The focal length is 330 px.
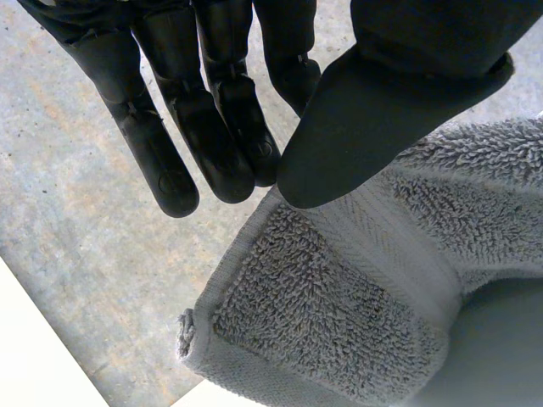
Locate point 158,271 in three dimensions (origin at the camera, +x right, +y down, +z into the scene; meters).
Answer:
(-0.220, 0.126, 0.641)

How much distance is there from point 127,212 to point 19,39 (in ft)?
1.301

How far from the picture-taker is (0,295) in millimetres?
592

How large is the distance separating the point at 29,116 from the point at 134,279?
14.66 inches

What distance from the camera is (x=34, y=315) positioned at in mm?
601

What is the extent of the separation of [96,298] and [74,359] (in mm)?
115

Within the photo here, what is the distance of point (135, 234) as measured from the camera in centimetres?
64.1

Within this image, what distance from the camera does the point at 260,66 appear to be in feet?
2.318

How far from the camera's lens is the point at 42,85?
64.1 centimetres

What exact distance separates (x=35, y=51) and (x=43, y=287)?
457 millimetres

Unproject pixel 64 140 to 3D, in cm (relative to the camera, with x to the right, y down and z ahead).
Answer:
(-40.2, -12.8, 63.8)

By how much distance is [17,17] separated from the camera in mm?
644

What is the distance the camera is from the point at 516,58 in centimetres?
80.0

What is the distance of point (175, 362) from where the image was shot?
2.068ft

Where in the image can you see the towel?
(338, 305)
